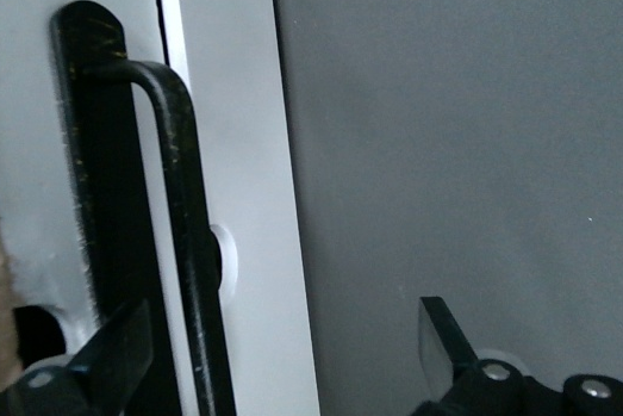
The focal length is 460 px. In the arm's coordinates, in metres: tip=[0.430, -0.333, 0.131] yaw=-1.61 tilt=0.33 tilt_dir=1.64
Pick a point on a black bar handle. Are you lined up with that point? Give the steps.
Black bar handle: at (174, 221)
Spot straight below the gripper: (369, 224)
Offset right in the image ≈ -0.029 m
Offset up in the image ≈ 0.044 m
Image right, in the arm's axes = (cos(yaw), sin(yaw)) = (cos(-1.61), sin(-1.61)) = (-0.039, -0.999)
Image up, in the arm's axes = (-sin(yaw), cos(yaw)) = (0.999, -0.039)
Move = offset right × image right + offset up × image up = -0.029 × (-0.039, -0.999) + 0.044 × (0.999, -0.039) = (0.045, 0.027) m
Target = tip + move = (0.430, -0.333) + (0.045, 0.027) = (0.475, -0.306) m
Length of the move = √(0.045² + 0.027²) = 0.052 m
Lined up (within 0.02 m)? 0.052 ≥ 0.02, so no
